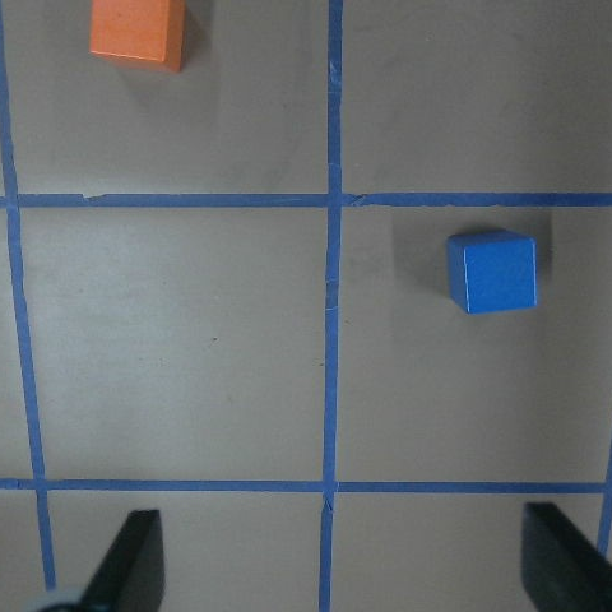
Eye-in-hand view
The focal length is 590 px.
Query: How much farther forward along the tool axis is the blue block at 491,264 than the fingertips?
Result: 10.2 inches
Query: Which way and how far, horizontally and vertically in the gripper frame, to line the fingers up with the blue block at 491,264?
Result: right by 4.9 inches; up by 2.3 inches
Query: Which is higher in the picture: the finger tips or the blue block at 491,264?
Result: the blue block at 491,264
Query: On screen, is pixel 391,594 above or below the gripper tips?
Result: below
